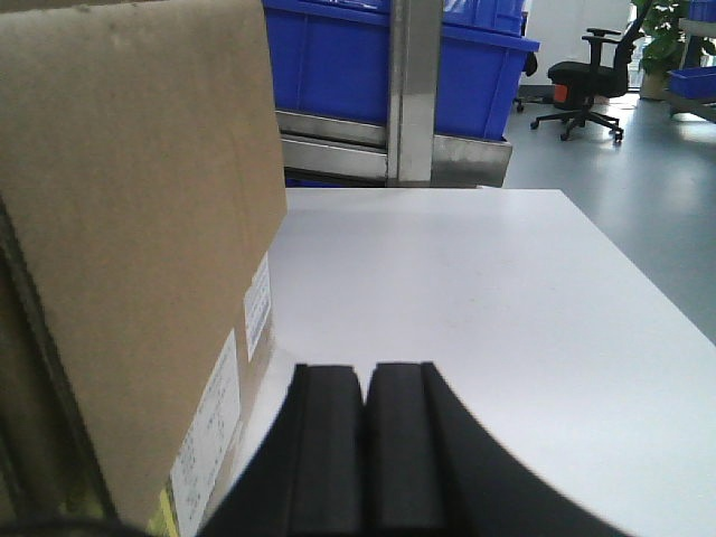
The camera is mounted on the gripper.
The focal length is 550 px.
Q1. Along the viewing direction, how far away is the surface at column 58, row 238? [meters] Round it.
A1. Around 0.13 meters

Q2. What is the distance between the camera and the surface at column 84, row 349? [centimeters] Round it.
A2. Around 14 centimeters

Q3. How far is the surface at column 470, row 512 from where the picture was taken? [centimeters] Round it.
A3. Around 6 centimeters

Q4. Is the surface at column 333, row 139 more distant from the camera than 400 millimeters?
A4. Yep

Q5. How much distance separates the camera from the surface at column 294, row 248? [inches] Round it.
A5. Around 24 inches

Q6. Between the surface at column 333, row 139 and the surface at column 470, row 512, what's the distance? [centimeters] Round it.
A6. Around 80 centimeters

